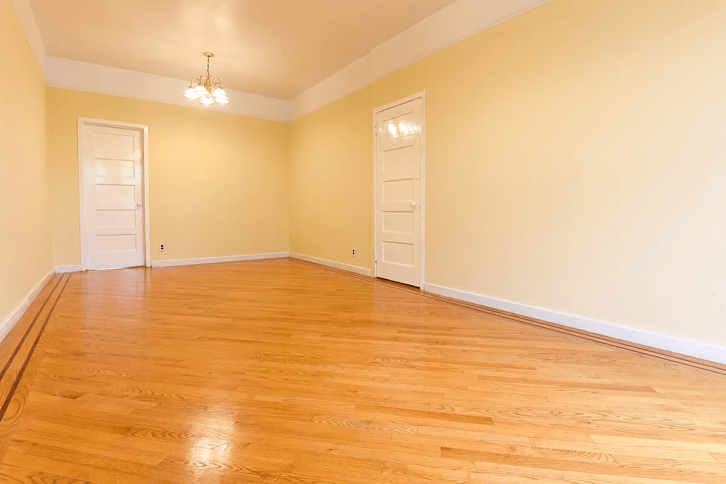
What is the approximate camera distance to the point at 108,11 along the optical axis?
4086mm

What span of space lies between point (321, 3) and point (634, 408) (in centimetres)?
415

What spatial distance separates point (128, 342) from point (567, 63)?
375cm

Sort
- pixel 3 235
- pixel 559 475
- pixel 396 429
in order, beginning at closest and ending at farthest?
pixel 559 475 → pixel 396 429 → pixel 3 235

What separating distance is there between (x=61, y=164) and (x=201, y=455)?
18.9ft

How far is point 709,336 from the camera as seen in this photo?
2.35 meters

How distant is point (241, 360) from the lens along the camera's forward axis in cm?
233

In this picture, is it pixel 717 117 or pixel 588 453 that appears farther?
pixel 717 117

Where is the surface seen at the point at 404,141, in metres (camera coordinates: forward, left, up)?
(4.65, -0.49, 1.20)

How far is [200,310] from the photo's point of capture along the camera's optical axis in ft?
11.6

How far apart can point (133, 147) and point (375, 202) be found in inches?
154

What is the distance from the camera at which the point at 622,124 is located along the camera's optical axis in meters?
2.66

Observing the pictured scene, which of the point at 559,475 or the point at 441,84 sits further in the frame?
the point at 441,84

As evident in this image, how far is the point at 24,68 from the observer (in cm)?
380

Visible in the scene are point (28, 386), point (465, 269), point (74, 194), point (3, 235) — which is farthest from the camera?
point (74, 194)

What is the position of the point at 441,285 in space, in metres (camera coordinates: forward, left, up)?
(4.20, -0.84, -0.46)

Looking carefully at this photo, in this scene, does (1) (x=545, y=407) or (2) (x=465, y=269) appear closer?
(1) (x=545, y=407)

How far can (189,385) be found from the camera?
198 cm

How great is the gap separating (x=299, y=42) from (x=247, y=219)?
10.9ft

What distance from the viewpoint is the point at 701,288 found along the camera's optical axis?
7.74 ft

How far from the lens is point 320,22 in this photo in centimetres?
432

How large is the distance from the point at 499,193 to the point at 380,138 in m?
2.04

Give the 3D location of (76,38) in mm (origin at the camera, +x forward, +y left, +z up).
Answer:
(4746, 3468, 2467)
